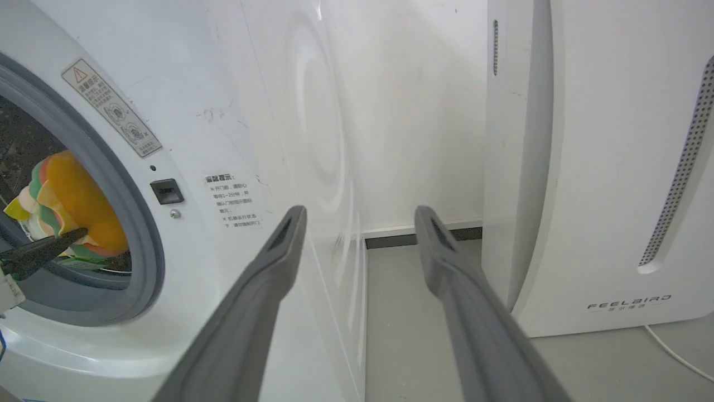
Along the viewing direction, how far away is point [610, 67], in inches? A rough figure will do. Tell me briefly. Seen from the camera, point [610, 67] lies at a depth of 12 inches.
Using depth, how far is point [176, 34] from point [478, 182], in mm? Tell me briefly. Point [176, 34] and point [478, 182] are 727 millimeters apart.
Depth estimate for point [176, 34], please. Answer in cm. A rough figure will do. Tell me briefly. The range from the camera to point [176, 34] is 16 centimeters.
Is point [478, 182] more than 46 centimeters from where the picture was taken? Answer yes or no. Yes.
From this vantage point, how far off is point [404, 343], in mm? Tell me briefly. Along the camera's viewing axis, point [404, 343] is 585 millimeters out.
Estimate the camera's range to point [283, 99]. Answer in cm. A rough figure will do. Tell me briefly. Point [283, 99] sits 26 centimeters from the camera.
